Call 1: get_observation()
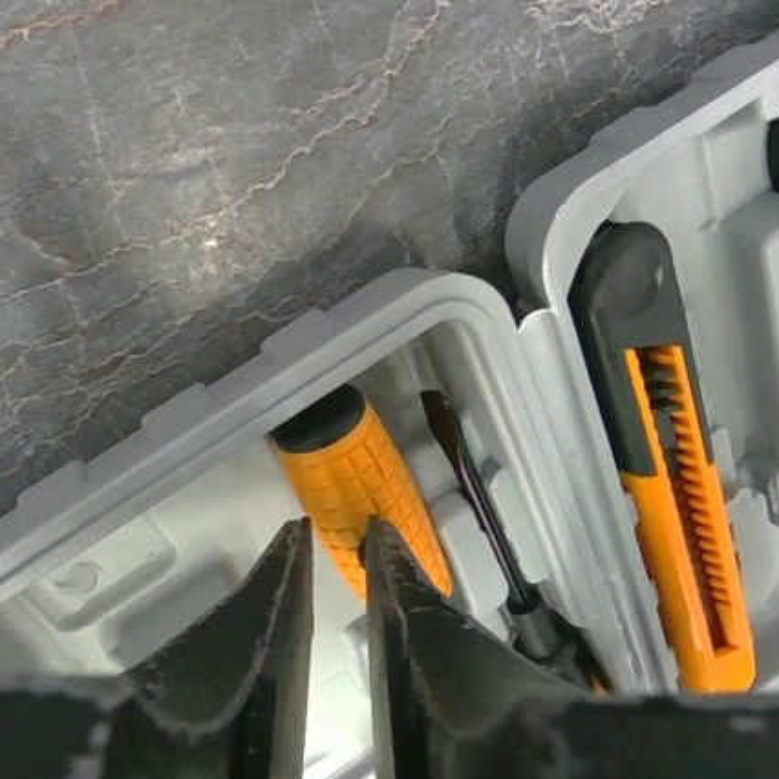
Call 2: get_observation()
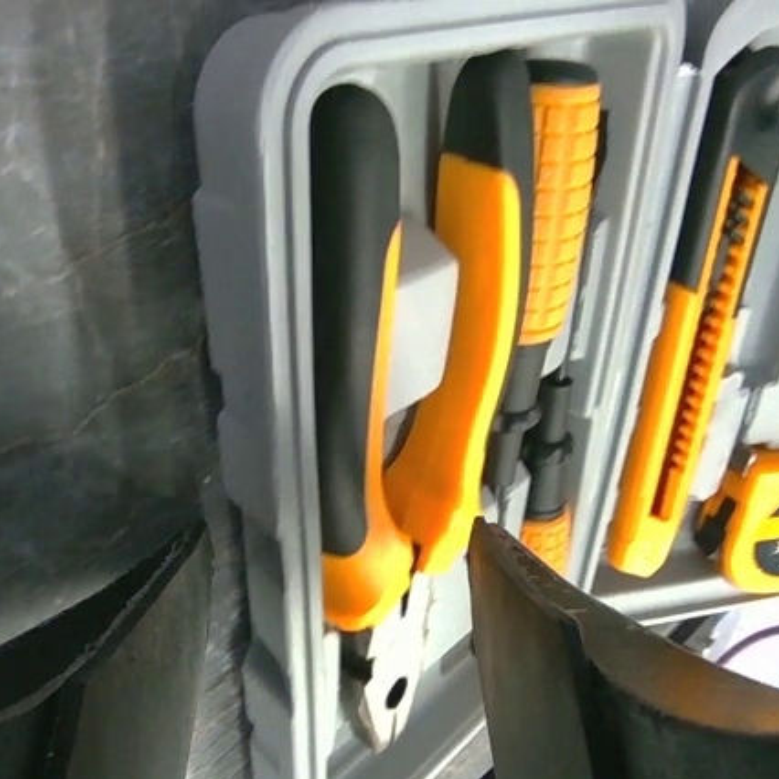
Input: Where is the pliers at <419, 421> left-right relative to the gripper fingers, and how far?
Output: 0.017m right
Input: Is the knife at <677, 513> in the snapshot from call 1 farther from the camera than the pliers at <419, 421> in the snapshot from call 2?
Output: yes
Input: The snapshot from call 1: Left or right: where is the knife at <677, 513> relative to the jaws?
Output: right
